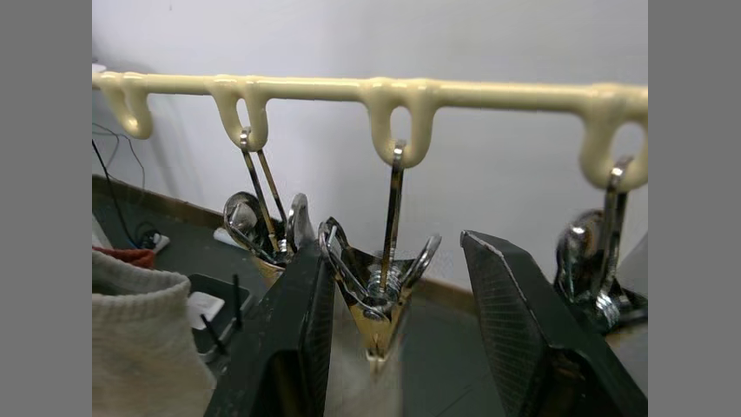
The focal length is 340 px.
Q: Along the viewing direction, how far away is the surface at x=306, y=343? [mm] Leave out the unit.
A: 62
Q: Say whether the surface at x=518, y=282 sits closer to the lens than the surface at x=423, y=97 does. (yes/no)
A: yes
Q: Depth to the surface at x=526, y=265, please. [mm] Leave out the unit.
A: 75
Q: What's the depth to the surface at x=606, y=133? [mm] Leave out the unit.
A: 88
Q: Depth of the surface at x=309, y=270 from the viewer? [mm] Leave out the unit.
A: 79
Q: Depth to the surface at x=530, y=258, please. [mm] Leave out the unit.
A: 78
